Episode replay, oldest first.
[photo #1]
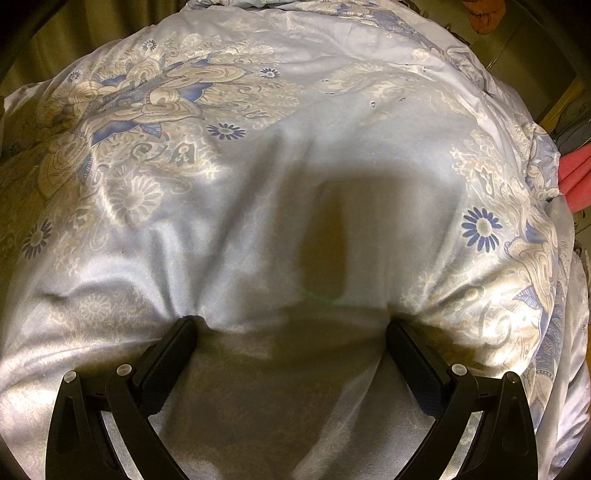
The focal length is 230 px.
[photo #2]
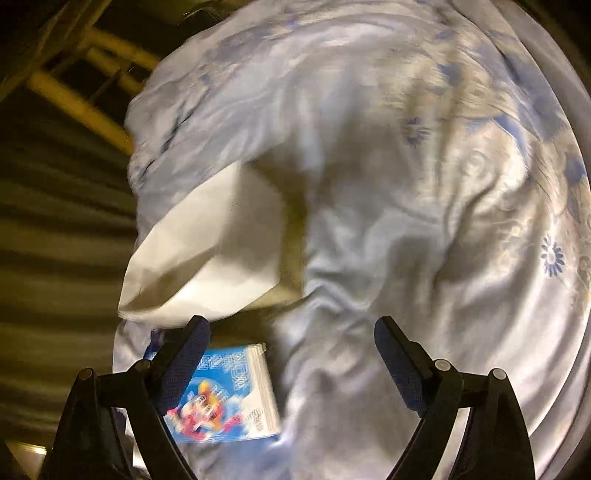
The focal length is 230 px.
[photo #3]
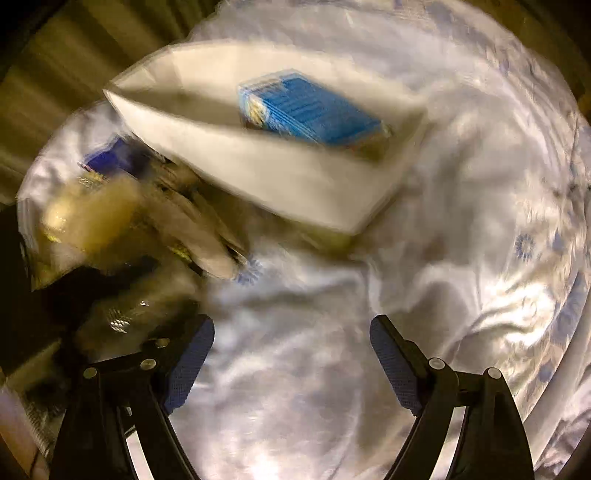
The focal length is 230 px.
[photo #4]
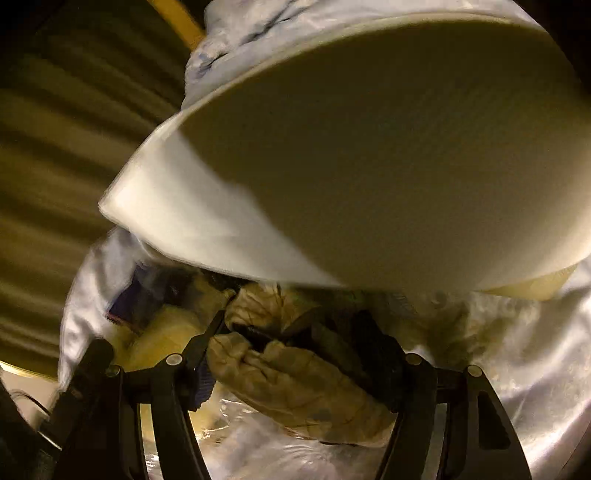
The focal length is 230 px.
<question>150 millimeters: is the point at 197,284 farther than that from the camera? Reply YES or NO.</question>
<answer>YES.</answer>
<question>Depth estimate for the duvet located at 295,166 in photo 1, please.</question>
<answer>119 millimeters.</answer>
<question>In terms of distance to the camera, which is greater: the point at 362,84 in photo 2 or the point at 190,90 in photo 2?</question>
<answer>The point at 190,90 in photo 2.</answer>
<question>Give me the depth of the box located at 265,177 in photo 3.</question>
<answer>124 millimeters.</answer>
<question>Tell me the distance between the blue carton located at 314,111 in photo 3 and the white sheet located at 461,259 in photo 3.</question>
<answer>166 millimeters.</answer>
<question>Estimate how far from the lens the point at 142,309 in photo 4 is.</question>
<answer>161 millimeters.</answer>
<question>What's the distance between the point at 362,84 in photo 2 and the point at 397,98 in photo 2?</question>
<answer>43 millimeters.</answer>
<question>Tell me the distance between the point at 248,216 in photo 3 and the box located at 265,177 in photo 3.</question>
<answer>68 millimeters.</answer>
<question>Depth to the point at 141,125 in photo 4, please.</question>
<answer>867 millimeters.</answer>
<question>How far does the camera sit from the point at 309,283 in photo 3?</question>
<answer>173 millimeters.</answer>
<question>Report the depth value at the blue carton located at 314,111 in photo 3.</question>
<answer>134 millimeters.</answer>
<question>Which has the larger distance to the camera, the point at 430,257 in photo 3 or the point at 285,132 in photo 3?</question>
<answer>The point at 430,257 in photo 3.</answer>
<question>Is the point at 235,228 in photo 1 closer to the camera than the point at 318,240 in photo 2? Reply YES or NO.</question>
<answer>YES.</answer>
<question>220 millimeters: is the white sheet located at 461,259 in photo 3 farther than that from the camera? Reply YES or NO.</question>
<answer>NO.</answer>
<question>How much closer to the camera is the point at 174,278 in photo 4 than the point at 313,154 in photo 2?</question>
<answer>67 millimeters.</answer>
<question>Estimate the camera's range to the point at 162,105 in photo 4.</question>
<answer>969 millimeters.</answer>
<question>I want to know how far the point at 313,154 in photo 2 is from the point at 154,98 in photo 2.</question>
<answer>545 millimeters.</answer>
